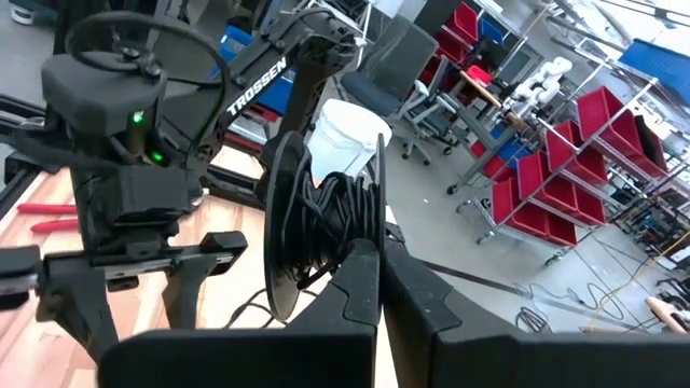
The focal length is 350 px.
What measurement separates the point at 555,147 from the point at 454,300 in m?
3.283

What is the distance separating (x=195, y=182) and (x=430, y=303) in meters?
0.238

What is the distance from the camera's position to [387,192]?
2.926 metres

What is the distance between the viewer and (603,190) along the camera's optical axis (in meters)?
3.061

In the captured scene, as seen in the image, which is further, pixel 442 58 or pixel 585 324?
pixel 442 58

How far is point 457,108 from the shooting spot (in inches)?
145.37

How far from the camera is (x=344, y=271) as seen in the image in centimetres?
8.2

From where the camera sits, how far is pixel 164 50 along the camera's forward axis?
242.5 centimetres

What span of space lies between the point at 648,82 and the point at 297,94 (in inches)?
118.60

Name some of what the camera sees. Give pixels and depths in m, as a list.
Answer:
- spool (313,233): 0.124 m

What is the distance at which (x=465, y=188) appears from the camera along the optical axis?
3870 mm

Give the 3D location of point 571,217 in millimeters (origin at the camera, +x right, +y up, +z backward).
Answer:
(2096, -199, -3226)

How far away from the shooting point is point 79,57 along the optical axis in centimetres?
24.6

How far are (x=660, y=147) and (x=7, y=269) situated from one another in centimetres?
393.2

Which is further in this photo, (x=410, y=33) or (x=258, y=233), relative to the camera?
(x=410, y=33)

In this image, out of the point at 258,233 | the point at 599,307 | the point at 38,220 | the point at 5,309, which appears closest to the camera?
the point at 5,309

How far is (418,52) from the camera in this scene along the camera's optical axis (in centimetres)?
286.5

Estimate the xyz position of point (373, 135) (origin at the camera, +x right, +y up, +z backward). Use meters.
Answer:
(0.144, 0.326, -1.886)
